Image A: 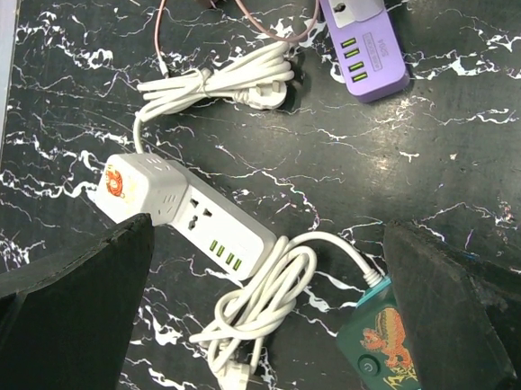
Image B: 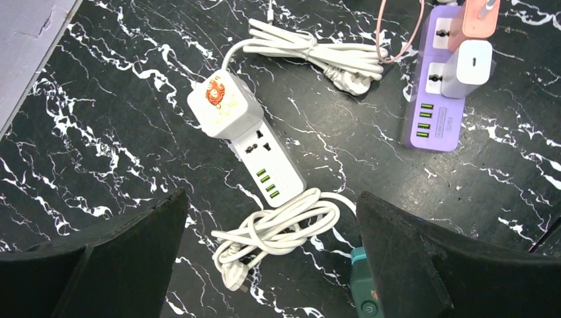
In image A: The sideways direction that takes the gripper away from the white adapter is right.
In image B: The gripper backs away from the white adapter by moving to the left.
